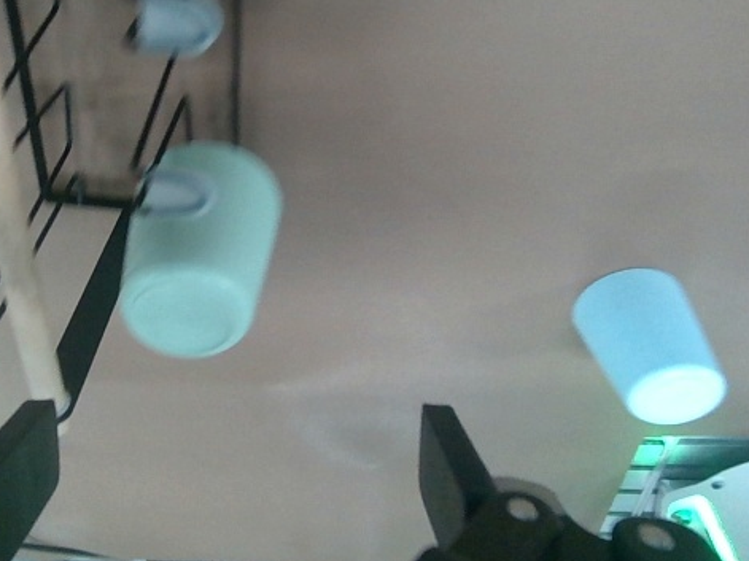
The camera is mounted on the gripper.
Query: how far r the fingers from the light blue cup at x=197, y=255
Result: 0.111m
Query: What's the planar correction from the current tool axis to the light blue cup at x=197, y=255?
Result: left 0.026m, up 0.021m
